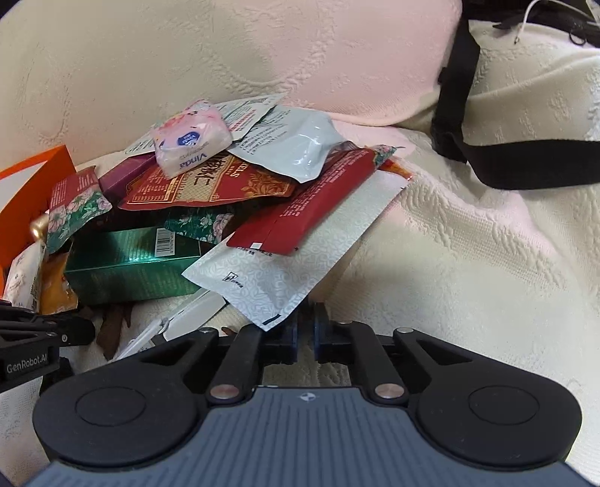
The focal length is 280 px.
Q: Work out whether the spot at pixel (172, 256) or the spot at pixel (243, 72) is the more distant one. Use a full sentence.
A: Of the spot at pixel (172, 256) and the spot at pixel (243, 72), the one with the larger depth is the spot at pixel (243, 72).
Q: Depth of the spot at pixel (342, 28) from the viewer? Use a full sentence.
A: From where the picture was taken, the spot at pixel (342, 28) is about 25.6 cm away.
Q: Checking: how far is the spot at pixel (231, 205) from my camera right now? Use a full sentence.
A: By my estimate, the spot at pixel (231, 205) is 17.6 cm from the camera.
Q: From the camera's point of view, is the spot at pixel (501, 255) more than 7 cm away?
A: yes
